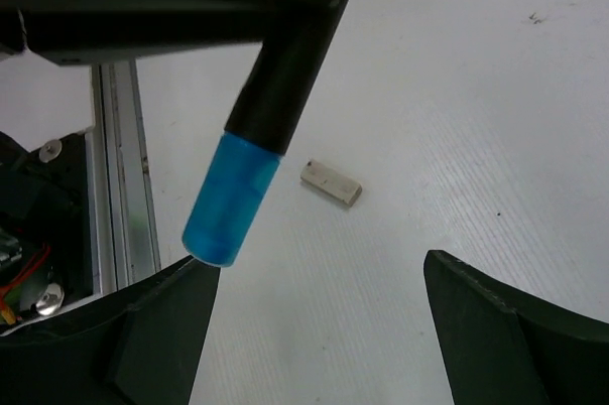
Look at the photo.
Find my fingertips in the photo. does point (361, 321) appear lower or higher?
In the photo, point (361, 321) appears lower than the fingertips.
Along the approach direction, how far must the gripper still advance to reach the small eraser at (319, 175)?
16 centimeters or so.
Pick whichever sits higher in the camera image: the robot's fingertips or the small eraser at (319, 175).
In the camera image, the small eraser at (319, 175) appears higher than the robot's fingertips.
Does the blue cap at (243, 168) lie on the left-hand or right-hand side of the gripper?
Hmm, left.
